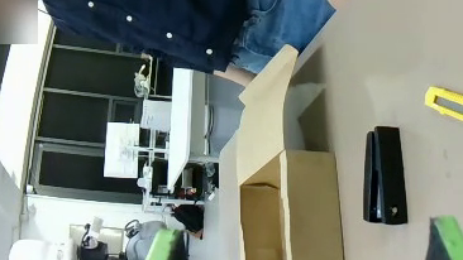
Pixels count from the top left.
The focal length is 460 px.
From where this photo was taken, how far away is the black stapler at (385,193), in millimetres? 521
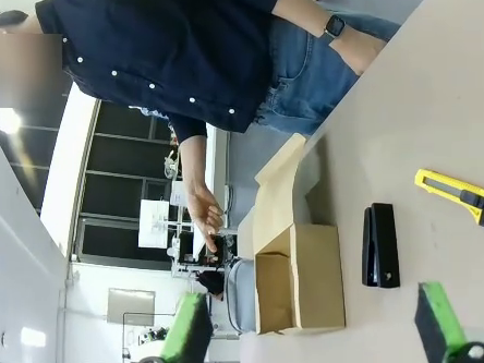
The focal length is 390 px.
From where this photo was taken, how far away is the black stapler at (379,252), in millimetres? 525
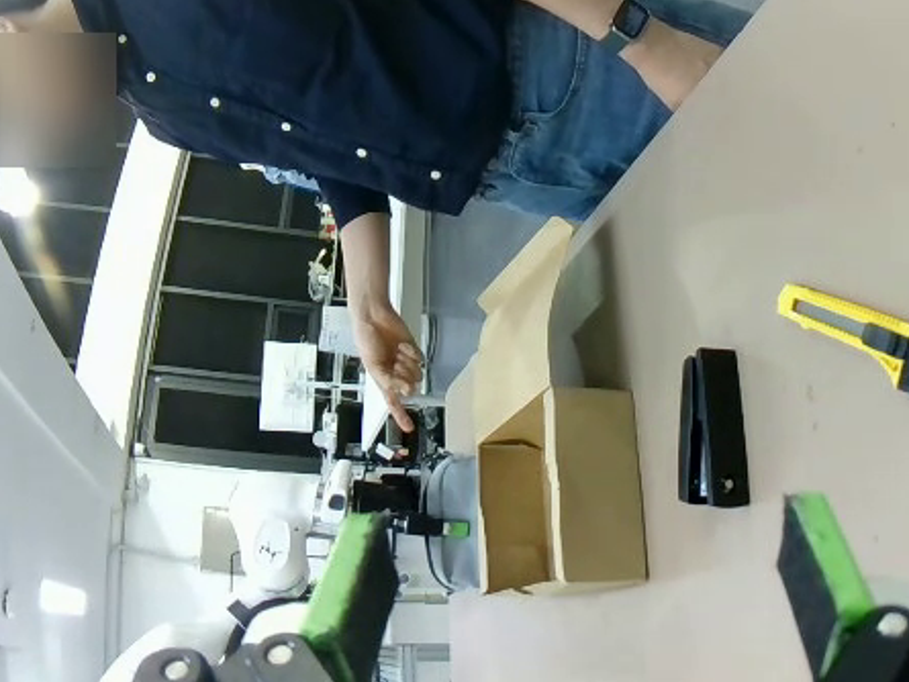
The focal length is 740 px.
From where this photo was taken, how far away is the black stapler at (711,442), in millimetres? 524
